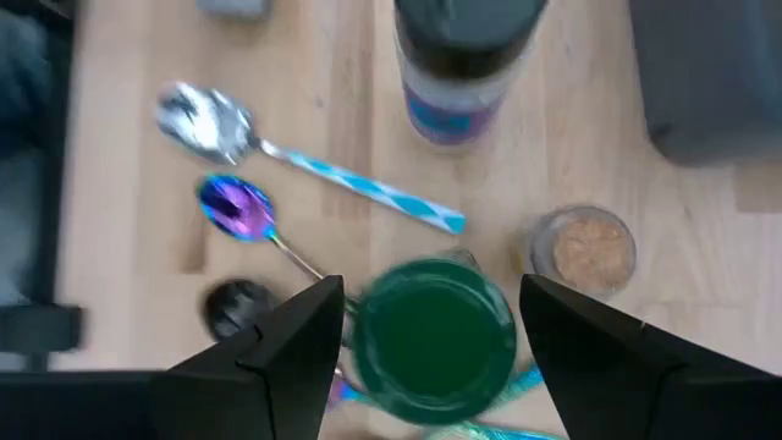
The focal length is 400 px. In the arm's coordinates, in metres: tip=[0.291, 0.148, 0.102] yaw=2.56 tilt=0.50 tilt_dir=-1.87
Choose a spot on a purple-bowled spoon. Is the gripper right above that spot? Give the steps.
Purple-bowled spoon: pixel (236, 204)
Spot straight below the gripper: (431, 290)
Error right in the image ≈ -0.105 m
Error up in the image ≈ 0.039 m
Image right, in the arm's axes = (cos(yaw), sin(yaw)) = (cos(2.56), sin(2.56)) = (-0.836, 0.549)
Image up, in the arm's axes = (-sin(yaw), cos(yaw)) = (-0.549, -0.836)
Move = error right × image right + error up × image up = -0.105 × (-0.836, 0.549) + 0.039 × (-0.549, -0.836) = (0.066, -0.090) m
Goal = tip + move = (0.291, 0.148) + (0.066, -0.090) = (0.357, 0.058) m
Length of the move = √(0.066² + (-0.090)²) = 0.112 m
Lined up (within 0.02 m)? 0.112 ≥ 0.02, so no
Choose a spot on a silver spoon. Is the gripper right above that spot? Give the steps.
Silver spoon: pixel (203, 110)
Spot straight below the gripper: (431, 290)
Error right in the image ≈ -0.123 m
Error up in the image ≈ 0.088 m
Image right, in the arm's axes = (cos(yaw), sin(yaw)) = (cos(2.56), sin(2.56)) = (-0.836, 0.549)
Image up, in the arm's axes = (-sin(yaw), cos(yaw)) = (-0.549, -0.836)
Move = error right × image right + error up × image up = -0.123 × (-0.836, 0.549) + 0.088 × (-0.549, -0.836) = (0.055, -0.141) m
Goal = tip + move = (0.291, 0.148) + (0.055, -0.141) = (0.346, 0.007) m
Length of the move = √(0.055² + (-0.141)²) = 0.151 m
Lined up (within 0.02 m)? 0.151 ≥ 0.02, so no
